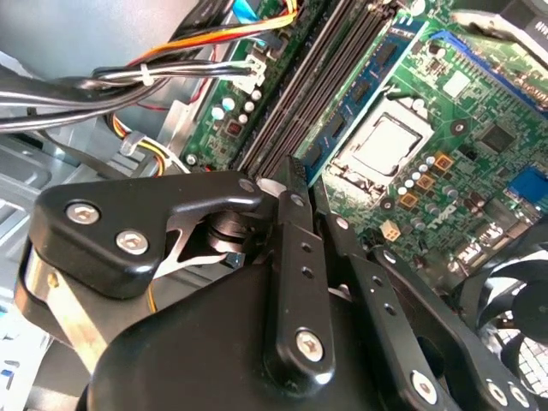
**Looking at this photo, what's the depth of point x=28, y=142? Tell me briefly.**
It's roughly 9.6 inches from the lens.

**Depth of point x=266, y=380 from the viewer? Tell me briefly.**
2.5 inches.

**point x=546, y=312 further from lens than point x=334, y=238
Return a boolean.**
true

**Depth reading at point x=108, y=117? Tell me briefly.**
It's roughly 7.7 inches from the lens.

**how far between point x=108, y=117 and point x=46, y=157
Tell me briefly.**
Just about 3.4 inches.

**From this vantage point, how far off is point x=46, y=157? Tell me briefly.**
Somewhere near 9.6 inches.

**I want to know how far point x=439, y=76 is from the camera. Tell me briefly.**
The camera is 8.4 inches from point x=439, y=76.

